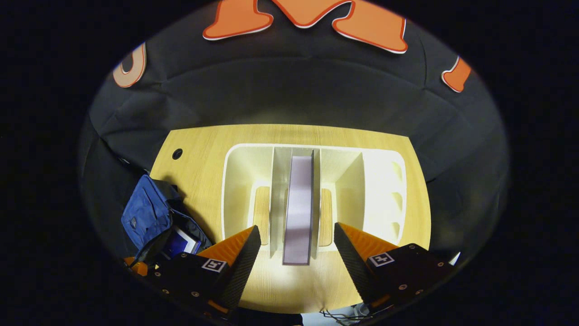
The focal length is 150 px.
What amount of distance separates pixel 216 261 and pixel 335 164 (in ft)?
0.922

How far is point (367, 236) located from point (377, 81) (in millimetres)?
354

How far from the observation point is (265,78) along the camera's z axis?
27.0 cm

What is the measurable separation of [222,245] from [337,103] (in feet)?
1.393

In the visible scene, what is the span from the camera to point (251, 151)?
261 millimetres

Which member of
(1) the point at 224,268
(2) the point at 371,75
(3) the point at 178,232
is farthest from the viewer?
(3) the point at 178,232

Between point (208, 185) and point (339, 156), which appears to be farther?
point (208, 185)

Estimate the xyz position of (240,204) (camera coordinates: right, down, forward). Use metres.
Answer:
(-0.115, 0.100, 0.317)

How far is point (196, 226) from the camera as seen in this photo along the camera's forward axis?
31.0cm

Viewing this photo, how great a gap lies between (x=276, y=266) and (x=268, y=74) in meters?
0.525

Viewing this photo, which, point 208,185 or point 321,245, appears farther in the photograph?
point 208,185

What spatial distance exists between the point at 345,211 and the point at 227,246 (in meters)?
0.284

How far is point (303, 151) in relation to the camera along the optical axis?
0.253 m

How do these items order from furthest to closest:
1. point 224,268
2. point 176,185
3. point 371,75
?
point 176,185 > point 371,75 > point 224,268

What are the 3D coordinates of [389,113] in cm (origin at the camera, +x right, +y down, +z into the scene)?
(31.8, -19.5, 36.0)

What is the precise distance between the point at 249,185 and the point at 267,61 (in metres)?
0.345

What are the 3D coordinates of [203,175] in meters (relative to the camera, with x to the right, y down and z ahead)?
(-0.282, 0.033, 0.413)

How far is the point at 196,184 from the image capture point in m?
0.398

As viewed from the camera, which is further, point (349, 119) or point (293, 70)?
point (349, 119)

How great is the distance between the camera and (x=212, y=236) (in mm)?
327

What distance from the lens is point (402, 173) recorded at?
229 mm

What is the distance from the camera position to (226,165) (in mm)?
242

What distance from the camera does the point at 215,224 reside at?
1.127 ft
